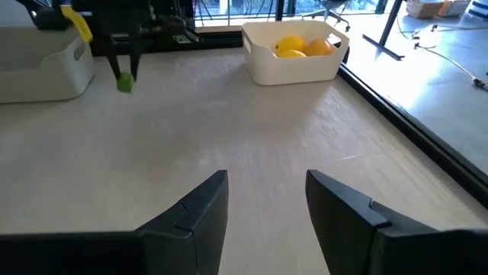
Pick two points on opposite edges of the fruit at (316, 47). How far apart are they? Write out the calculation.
Physical size: about 6.2 cm
Opposite edges: (304, 48), (332, 46)
Size in the image = sqrt((332 - 304)^2 + (48 - 46)^2) = 28 px
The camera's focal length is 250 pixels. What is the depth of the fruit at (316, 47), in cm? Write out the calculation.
Distance from the camera = focal length * physical size / size in the image = 250 * 6.2 / 28 = 55.4 cm
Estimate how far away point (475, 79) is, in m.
2.429
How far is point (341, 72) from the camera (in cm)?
52.8
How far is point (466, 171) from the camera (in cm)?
31.8
